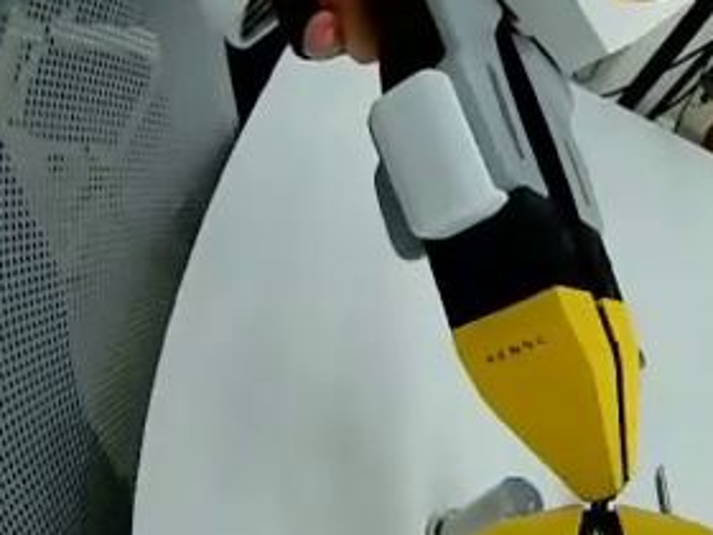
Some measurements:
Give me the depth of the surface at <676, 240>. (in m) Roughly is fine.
0.41m from the camera.
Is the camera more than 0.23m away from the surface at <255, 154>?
Yes
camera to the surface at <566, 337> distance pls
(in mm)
It's about 94mm away.
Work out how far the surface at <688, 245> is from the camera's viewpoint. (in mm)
408mm, roughly.
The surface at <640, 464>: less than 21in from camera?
Yes
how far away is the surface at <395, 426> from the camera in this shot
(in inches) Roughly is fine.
Looks like 10in.
